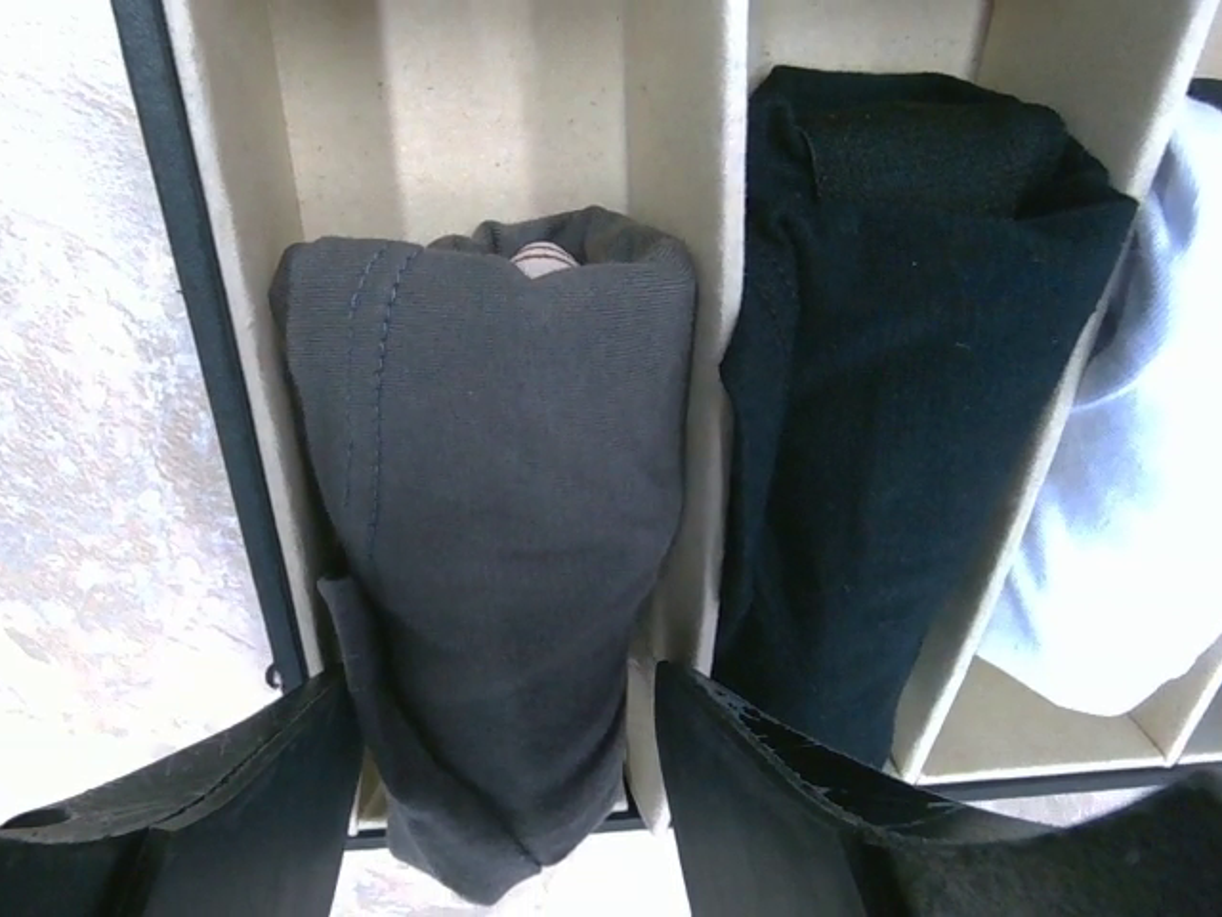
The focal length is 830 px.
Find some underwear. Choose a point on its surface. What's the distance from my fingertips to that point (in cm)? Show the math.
Where the fingertips would meet: pixel (502, 673), depth ≈ 14.6 cm
Underwear: pixel (503, 497), depth ≈ 11.1 cm
Ahead = object depth − fingertip depth = 11.1 − 14.6 = -3.5 cm
Right of the fingertips ≈ 0.1 cm
Down from the fingertips ≈ -3.2 cm
Straight-line distance = √(ahead² + right² + down²) = √((-3.5)² + 0.1² + (-3.2)²) = 4.7 cm
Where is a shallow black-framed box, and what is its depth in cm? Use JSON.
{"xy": [216, 344], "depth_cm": 10.6}
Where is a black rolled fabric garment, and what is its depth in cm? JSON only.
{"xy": [894, 383], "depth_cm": 11.4}
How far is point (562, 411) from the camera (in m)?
0.107
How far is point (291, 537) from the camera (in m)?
0.122
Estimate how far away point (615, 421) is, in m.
0.109
